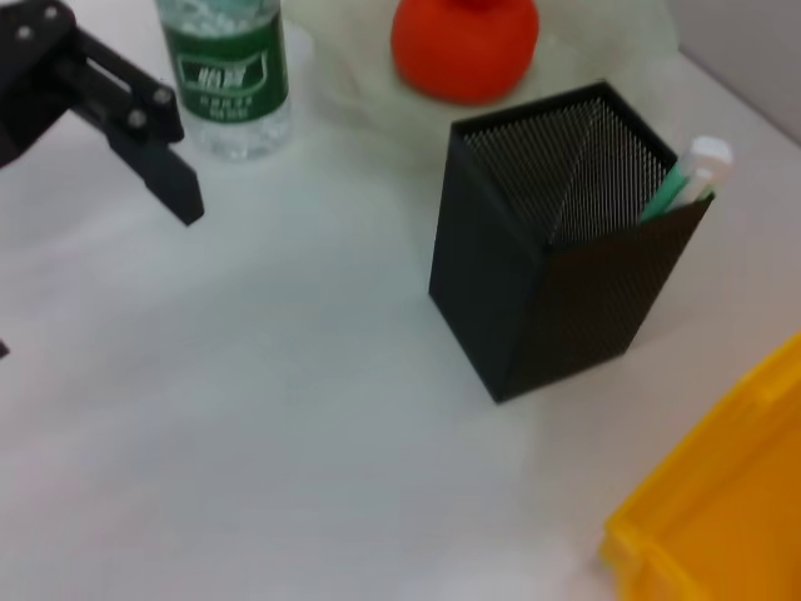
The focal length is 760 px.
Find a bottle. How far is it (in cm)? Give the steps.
Pixel: (223, 43)
Edges: (176, 82), (286, 72)
Apparent span = √((286 - 176)² + (82 - 72)²) = 110 px
Physical span ≈ 5.5 cm
Distance = focal length · physical span / apparent span = 760 · 5.5 / 110 = 38.0 cm
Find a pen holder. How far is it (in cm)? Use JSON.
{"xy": [548, 274], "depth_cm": 26.1}
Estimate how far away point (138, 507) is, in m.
0.306
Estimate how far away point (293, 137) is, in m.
0.439
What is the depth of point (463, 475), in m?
0.321
